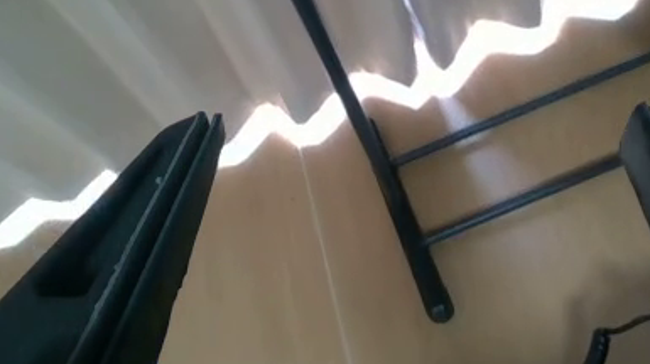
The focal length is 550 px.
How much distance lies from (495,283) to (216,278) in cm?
48.0

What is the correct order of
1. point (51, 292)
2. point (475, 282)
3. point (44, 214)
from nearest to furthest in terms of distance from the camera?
point (51, 292), point (475, 282), point (44, 214)

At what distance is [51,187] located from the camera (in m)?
1.09

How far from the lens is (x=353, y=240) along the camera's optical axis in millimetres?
944

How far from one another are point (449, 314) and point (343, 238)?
22.6 centimetres

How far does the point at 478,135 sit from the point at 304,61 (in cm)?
33.1

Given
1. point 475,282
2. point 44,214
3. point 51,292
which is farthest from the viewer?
point 44,214

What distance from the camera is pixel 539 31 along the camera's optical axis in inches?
38.70

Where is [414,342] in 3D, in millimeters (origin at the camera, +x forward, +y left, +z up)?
(836, -133, -243)

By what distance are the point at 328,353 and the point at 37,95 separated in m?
0.61

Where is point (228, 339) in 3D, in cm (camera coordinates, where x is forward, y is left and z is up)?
(94.1, 15.9, -26.0)

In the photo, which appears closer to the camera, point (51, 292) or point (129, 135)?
point (51, 292)

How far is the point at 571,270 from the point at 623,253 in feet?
0.27

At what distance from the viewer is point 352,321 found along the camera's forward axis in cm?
88.4

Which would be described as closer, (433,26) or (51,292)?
(51,292)

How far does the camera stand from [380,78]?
1.03m

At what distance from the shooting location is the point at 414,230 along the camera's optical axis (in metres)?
0.90

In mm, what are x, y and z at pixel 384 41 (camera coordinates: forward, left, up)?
(944, -100, 245)

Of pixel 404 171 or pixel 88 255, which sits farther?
pixel 404 171

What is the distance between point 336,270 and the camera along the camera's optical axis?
93.2 cm

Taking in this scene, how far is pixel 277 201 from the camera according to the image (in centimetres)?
102.9

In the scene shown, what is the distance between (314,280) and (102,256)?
2.751ft

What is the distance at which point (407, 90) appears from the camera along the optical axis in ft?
3.38
